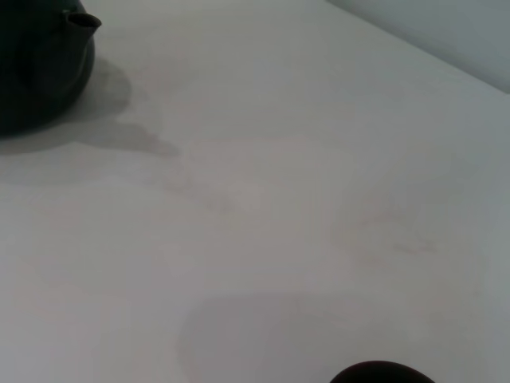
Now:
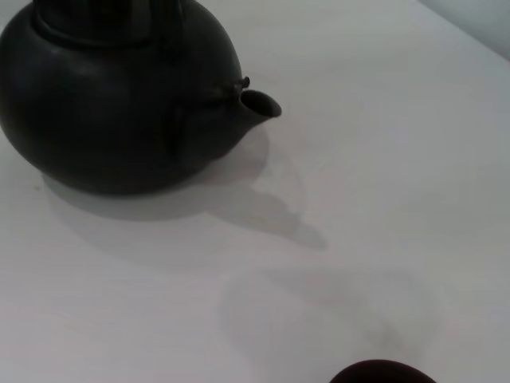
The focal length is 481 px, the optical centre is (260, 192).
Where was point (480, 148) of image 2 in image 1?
[310, 75]
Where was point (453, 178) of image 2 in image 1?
[287, 97]
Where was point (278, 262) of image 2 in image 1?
[137, 169]
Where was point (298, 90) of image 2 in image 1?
[159, 46]
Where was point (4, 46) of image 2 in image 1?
out of view
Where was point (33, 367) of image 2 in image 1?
out of view
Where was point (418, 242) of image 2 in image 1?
[255, 142]
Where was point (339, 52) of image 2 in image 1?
[196, 15]
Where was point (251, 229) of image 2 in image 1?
[114, 149]
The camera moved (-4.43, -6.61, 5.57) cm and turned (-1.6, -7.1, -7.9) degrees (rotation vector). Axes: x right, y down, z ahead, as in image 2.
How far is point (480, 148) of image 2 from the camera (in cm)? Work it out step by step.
In image 1: (310, 75)
Lens distortion: small
Without the rotation = (310, 75) rotated by (1.6, 7.1, 7.9) degrees = (389, 70)
Shift in x = 389 - 480 = -91 px
Pixels from centre = 389 - 260 = 129 px
Depth = (focal length * move right - pixels from centre * move ahead) / shift = (481 * (-4.43) - 129 * 5.57) / (-91) = (-2130.83 - 718.53) / (-91) = -2849.36 / (-91) = 31.3 cm
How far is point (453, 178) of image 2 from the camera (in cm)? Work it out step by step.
In image 1: (287, 97)
Lens distortion: small
Without the rotation = (287, 97) rotated by (1.6, 7.1, 7.9) degrees = (362, 90)
Shift in x = 362 - 453 = -91 px
Pixels from centre = 362 - 260 = 102 px
Depth = (focal length * move right - pixels from centre * move ahead) / shift = (481 * (-4.43) - 102 * 5.57) / (-91) = (-2130.83 - 568.14) / (-91) = -2698.97 / (-91) = 29.7 cm
